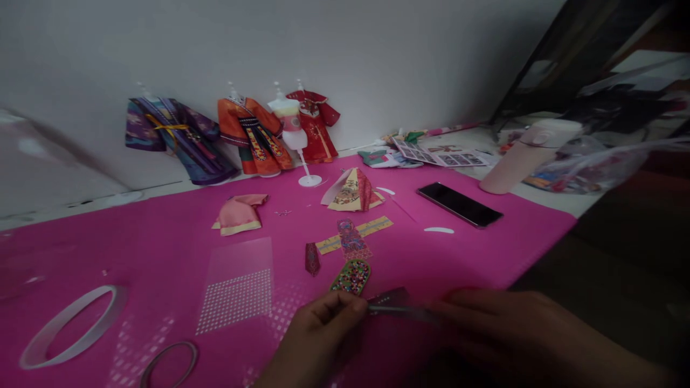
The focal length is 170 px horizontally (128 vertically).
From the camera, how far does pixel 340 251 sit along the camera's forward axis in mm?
283

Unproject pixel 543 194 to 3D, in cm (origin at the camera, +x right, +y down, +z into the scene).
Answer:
(47.2, -0.6, 41.1)

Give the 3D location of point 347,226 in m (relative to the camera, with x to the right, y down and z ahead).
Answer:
(-0.007, 0.077, 0.326)

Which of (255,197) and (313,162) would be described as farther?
(313,162)

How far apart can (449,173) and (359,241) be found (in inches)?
15.34

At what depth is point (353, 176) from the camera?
0.42m

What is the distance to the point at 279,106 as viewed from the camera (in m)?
0.29

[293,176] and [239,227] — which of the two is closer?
[239,227]

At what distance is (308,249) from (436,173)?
0.44 meters

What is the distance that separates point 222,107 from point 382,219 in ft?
1.43

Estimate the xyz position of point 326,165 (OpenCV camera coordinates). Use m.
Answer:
(-0.078, -0.127, 0.531)

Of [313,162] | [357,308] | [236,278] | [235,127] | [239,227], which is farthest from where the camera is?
[313,162]

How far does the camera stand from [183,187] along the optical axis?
450 millimetres

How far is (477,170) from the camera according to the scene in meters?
0.51

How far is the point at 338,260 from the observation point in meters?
0.27

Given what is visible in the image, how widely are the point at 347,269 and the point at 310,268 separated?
56 mm

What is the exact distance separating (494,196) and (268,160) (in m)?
0.57

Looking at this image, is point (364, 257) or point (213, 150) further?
point (213, 150)

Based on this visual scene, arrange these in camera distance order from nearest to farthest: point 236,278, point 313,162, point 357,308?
point 357,308
point 236,278
point 313,162

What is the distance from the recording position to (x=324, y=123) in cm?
49.1

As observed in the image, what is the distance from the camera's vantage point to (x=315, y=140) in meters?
0.49

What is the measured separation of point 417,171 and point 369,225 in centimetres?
29.3

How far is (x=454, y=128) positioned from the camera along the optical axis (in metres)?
0.80
